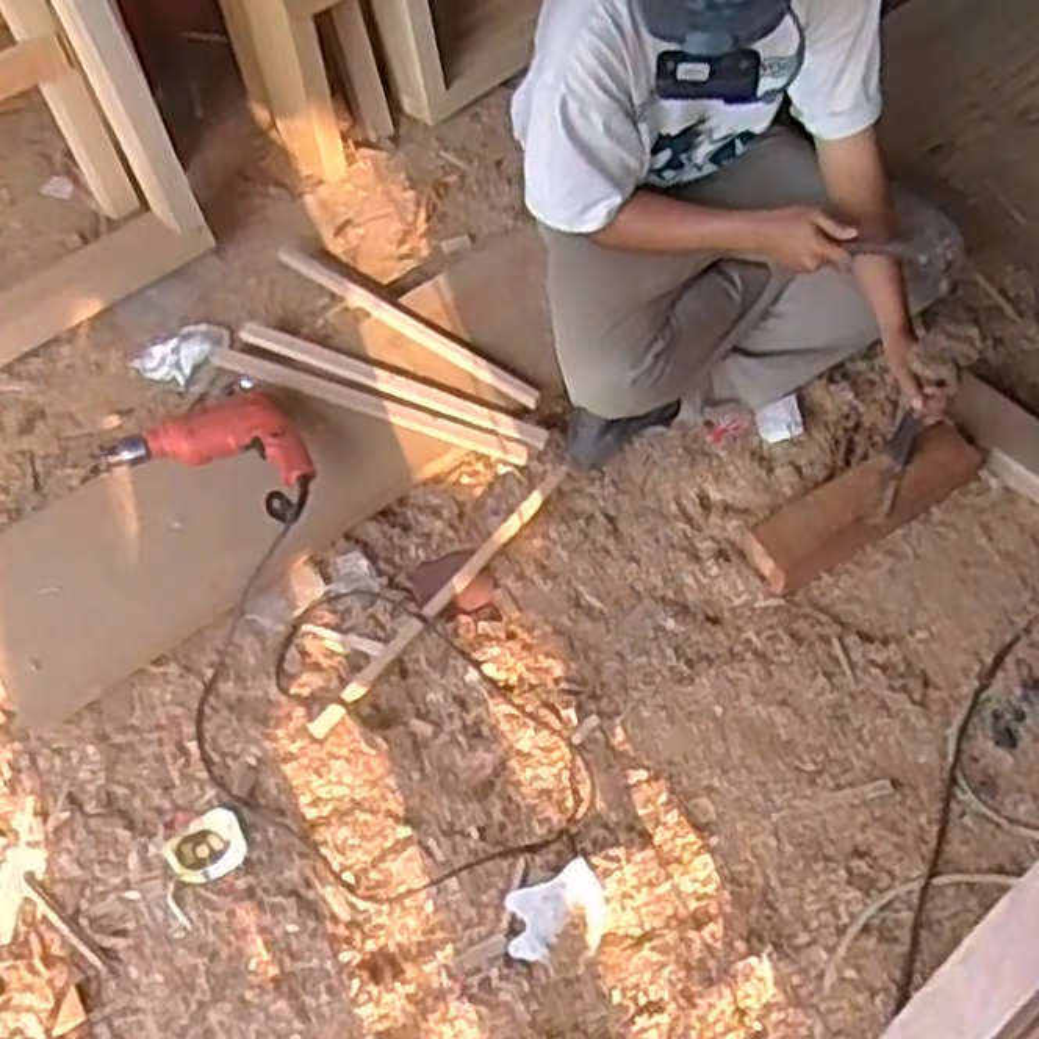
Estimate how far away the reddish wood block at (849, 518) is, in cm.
156.0
